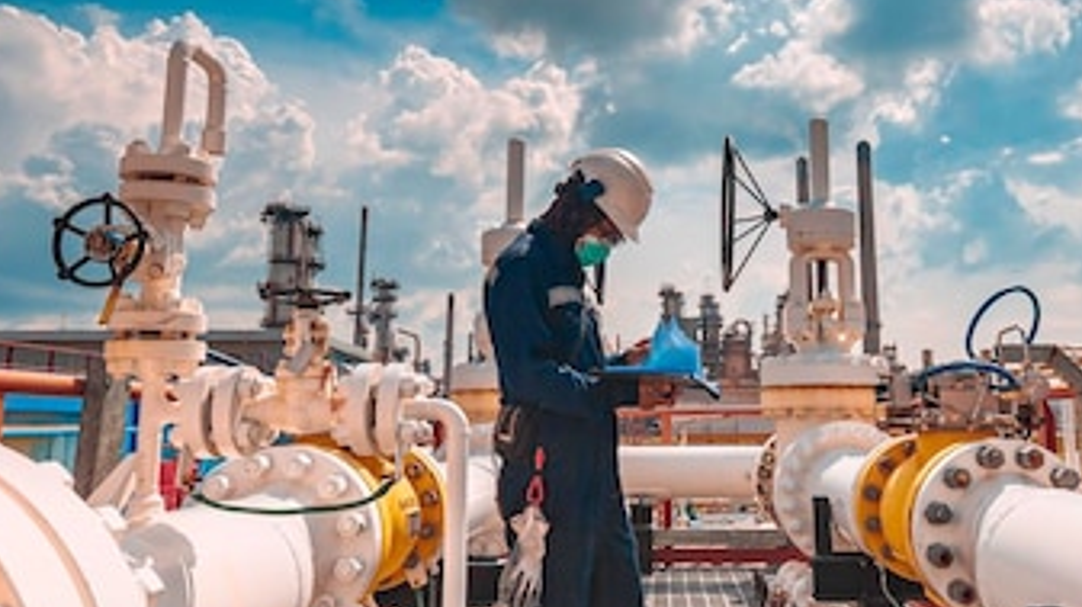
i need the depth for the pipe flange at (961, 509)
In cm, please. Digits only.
300
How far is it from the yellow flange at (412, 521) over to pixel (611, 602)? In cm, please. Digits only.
68
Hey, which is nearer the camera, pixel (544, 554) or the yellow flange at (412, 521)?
pixel (544, 554)
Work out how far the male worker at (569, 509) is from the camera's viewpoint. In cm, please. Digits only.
299
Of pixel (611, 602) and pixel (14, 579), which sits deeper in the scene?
pixel (611, 602)
